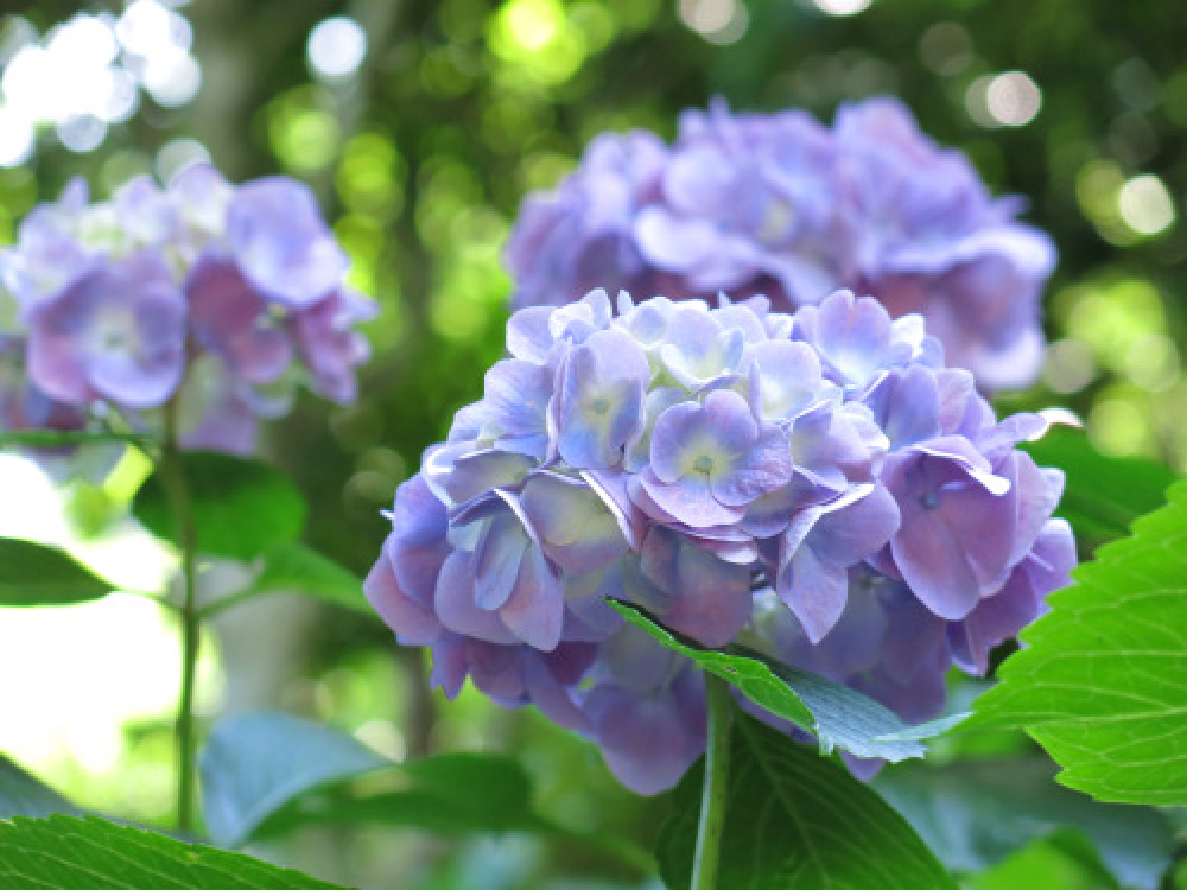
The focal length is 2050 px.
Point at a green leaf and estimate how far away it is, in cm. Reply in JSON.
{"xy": [801, 696], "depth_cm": 39.9}
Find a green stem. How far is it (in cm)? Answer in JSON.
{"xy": [188, 618], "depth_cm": 62.3}
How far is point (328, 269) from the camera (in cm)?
67.6
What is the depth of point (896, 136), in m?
0.79
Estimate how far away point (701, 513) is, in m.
0.40
